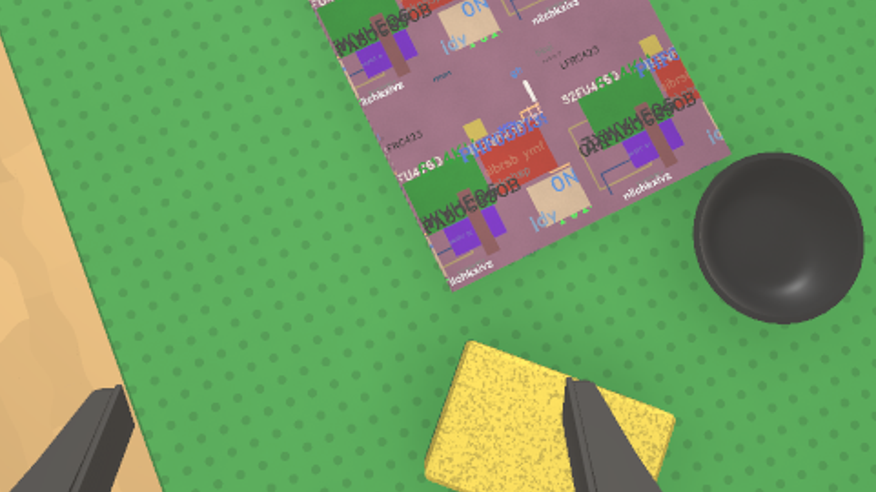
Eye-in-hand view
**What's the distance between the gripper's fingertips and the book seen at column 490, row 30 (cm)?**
29.0

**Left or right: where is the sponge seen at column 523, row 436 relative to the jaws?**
right

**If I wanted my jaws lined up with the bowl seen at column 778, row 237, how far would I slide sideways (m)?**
0.178 to the right

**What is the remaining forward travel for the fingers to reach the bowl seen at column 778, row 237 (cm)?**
22.2

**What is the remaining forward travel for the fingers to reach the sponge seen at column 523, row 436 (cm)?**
14.4

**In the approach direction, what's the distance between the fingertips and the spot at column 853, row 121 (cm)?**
26.3

